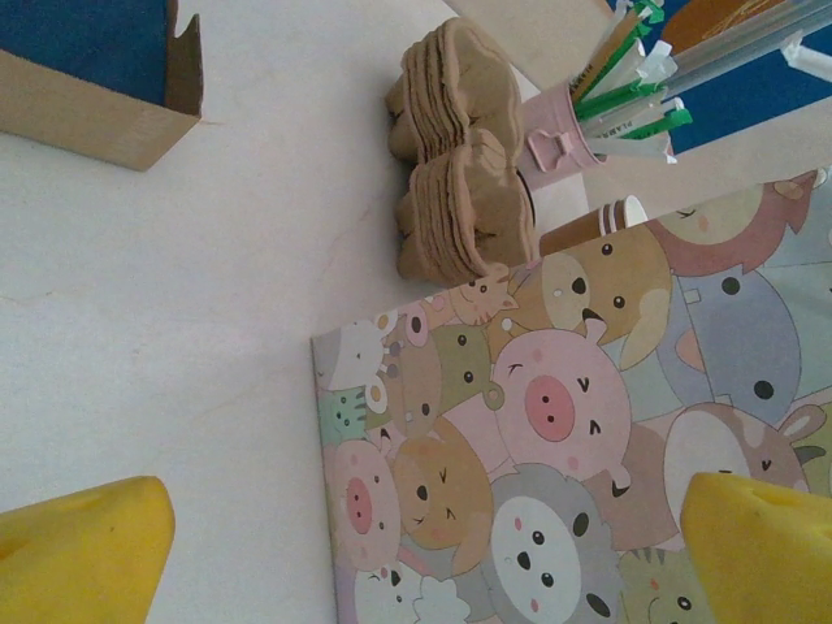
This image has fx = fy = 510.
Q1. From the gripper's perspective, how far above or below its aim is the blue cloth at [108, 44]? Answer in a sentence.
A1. In gripper coordinates, the vertical delta from the gripper's pointing axis to the blue cloth at [108, 44] is 3.2 inches up.

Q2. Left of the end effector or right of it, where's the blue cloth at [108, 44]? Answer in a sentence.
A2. Horizontally, the blue cloth at [108, 44] is offset from the gripper to the left.

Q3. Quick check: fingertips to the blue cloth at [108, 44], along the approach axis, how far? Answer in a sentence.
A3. The blue cloth at [108, 44] lies ahead of the gripper tips, along the gripper axis, by 8.2 inches.

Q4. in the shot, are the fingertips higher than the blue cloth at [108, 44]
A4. No.

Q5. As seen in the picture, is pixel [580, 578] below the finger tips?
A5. Yes.

